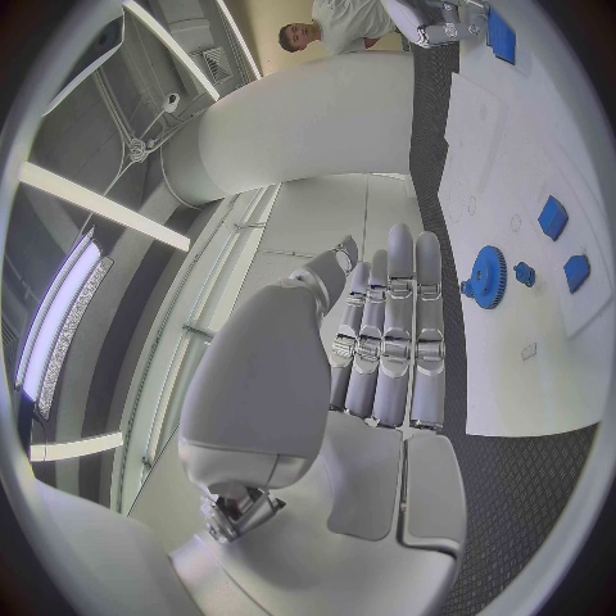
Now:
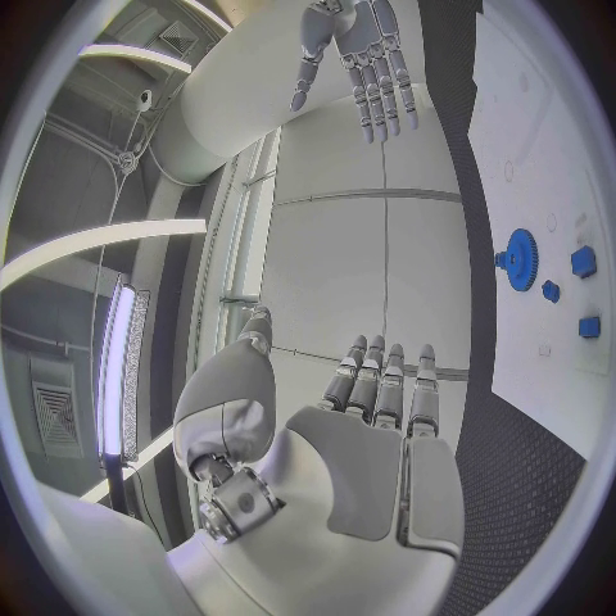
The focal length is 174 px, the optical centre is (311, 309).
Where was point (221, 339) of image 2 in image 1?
[175, 368]
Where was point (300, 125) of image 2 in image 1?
[296, 188]
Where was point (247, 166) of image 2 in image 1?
[242, 209]
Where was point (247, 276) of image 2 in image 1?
[216, 311]
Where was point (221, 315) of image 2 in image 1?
[181, 342]
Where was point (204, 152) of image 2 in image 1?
[207, 179]
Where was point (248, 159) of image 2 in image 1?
[245, 204]
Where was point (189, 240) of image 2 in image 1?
[170, 254]
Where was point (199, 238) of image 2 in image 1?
[180, 255]
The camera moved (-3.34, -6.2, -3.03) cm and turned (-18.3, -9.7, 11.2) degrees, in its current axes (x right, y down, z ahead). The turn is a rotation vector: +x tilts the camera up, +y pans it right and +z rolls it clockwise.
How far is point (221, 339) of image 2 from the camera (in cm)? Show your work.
Match in image 1: (175, 368)
Lens distortion: too large to triangulate
Depth by eye: about 159.2 cm
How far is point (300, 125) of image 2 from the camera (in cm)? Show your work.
Match in image 1: (296, 188)
Lens distortion: too large to triangulate
Depth by eye: about 128.8 cm
